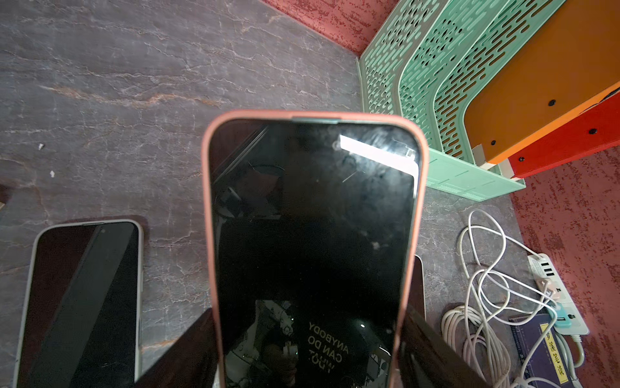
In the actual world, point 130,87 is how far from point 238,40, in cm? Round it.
18 centimeters
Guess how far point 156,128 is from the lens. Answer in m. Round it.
0.26 meters
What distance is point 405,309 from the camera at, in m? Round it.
0.09 meters
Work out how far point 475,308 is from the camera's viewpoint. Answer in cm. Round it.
38 centimeters
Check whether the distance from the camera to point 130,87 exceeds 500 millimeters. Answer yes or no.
no
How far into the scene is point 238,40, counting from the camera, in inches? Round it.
14 inches
